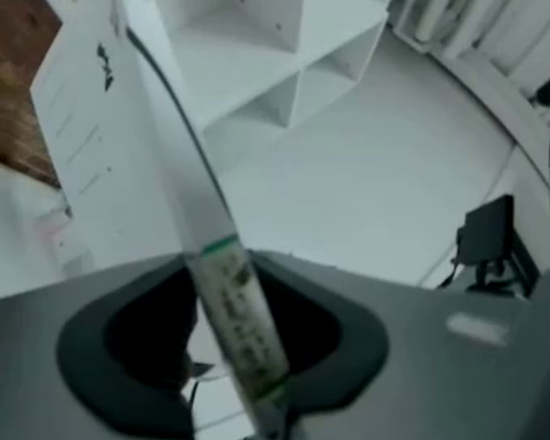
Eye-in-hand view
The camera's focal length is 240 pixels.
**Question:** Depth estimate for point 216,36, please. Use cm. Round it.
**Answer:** 41 cm

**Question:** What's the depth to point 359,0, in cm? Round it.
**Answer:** 46 cm

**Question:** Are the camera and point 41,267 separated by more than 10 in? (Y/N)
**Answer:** Y

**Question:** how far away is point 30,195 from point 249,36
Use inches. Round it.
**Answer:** 32 in

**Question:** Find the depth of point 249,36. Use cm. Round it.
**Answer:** 41 cm

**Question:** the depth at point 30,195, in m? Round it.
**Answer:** 0.53 m

